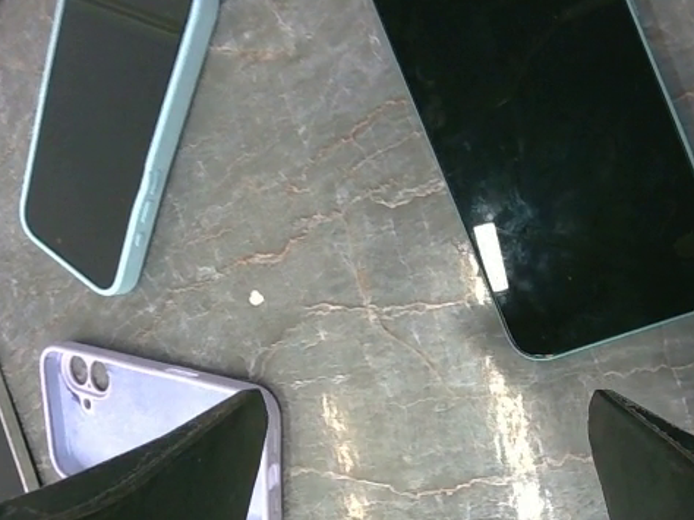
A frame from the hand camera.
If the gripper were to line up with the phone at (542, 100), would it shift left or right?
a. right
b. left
a
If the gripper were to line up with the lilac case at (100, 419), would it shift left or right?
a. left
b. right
a
